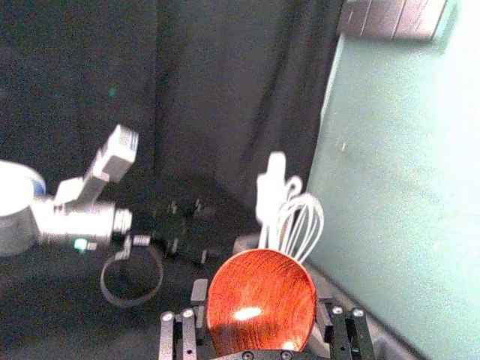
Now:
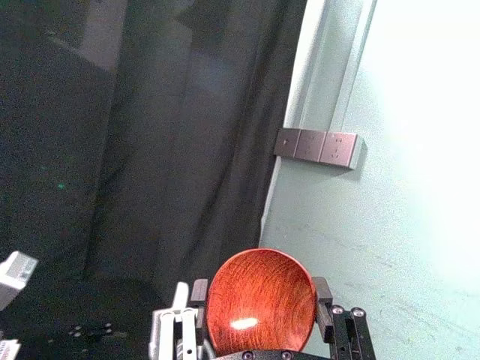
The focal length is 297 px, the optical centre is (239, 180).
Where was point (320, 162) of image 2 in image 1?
[395, 36]
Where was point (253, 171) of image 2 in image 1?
[313, 56]
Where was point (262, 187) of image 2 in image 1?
[322, 73]
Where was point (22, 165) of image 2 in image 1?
[81, 63]
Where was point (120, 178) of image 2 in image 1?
[175, 72]
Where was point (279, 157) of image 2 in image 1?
[342, 36]
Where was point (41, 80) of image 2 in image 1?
out of view
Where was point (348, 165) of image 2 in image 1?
[432, 34]
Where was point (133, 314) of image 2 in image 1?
[205, 203]
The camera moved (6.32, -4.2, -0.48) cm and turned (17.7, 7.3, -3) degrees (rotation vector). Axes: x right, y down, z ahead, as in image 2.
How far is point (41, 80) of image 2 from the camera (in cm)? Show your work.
Same point in image 1: out of view, so can't triangulate
Depth by eye ~ 63.9 cm
